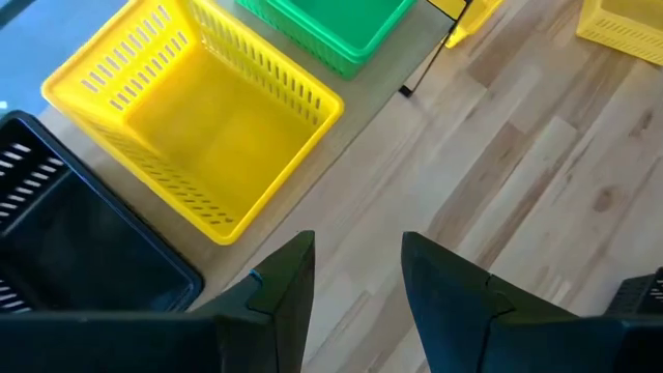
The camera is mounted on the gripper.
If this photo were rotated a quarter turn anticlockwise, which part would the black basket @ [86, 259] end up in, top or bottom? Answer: bottom
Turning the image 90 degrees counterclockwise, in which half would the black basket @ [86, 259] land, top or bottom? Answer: bottom
